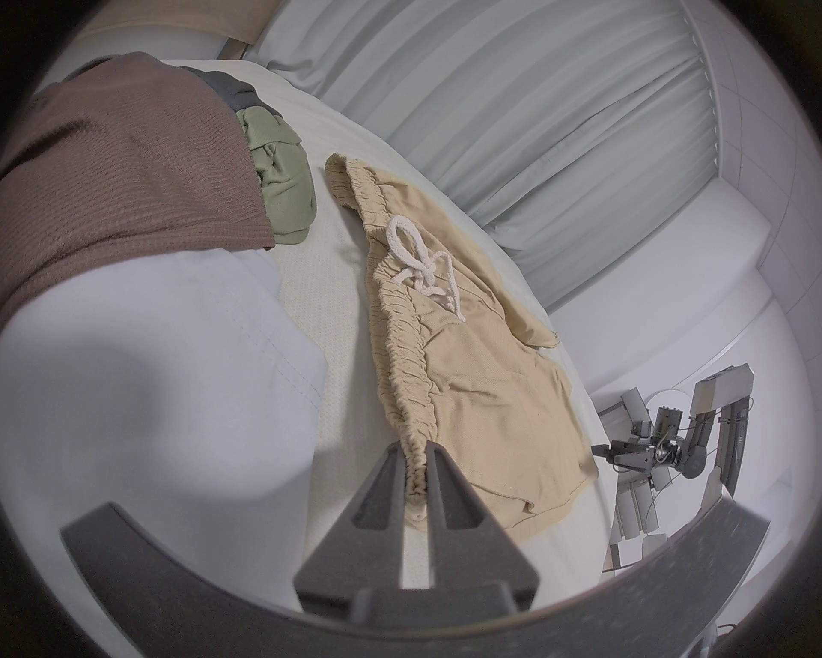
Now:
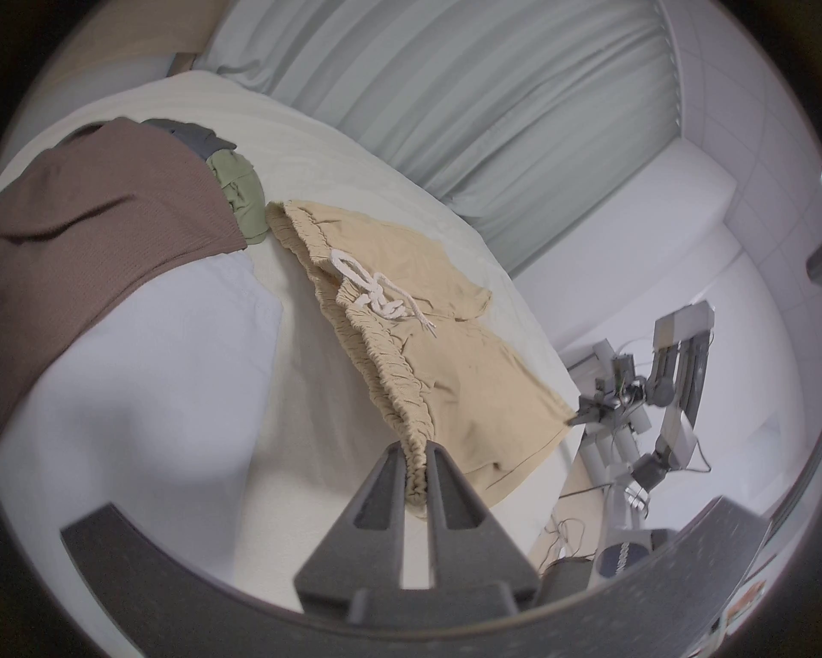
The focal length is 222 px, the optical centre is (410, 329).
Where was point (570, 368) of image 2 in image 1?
[599, 413]
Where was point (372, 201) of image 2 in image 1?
hidden
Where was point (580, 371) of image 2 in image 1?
[606, 419]
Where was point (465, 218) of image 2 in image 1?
[505, 249]
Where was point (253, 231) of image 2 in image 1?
[289, 224]
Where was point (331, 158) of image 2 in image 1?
[384, 165]
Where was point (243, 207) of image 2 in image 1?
[278, 183]
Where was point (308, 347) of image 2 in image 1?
[369, 443]
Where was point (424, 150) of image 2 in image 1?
[472, 174]
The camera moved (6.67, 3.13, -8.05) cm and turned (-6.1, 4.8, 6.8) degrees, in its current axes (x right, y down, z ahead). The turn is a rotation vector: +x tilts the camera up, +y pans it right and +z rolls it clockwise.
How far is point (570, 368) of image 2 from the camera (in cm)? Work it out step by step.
Match in image 1: (599, 413)
Lens distortion: too large to triangulate
Estimated depth ≈ 212.1 cm
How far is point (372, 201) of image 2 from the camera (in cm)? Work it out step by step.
Match in image 1: hidden, so can't triangulate
Estimated depth ≈ 47.7 cm
